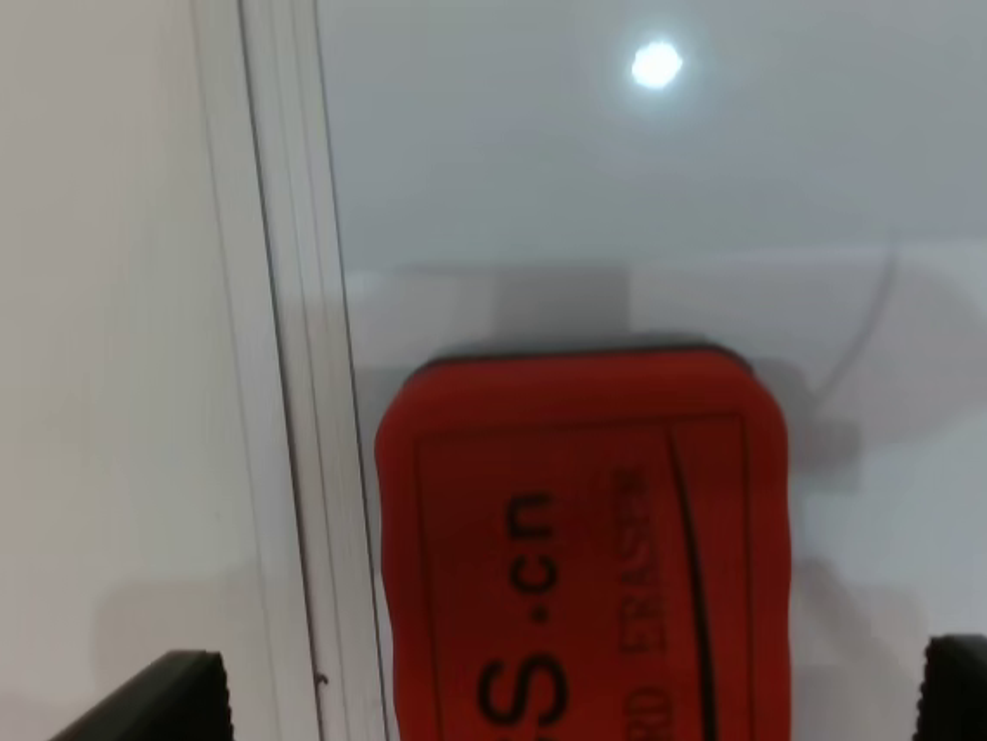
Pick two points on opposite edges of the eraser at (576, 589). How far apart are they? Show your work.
Physical size: about 5.6 cm
Endpoints: (387, 592), (790, 586)
Size in pixels = sqrt((790 - 387)^2 + (592 - 586)^2) = 403 px
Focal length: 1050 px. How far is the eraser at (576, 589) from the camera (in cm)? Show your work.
Distance = focal length * physical size / size in pixels = 1050 * 5.6 / 403 = 14.6 cm
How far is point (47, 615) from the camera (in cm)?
16.5
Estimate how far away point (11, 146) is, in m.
0.152
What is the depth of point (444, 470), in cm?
14.4
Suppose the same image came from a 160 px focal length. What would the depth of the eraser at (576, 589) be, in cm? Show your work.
Distance = focal length * physical size / size in pixels = 160 * 5.6 / 403 = 2.2 cm
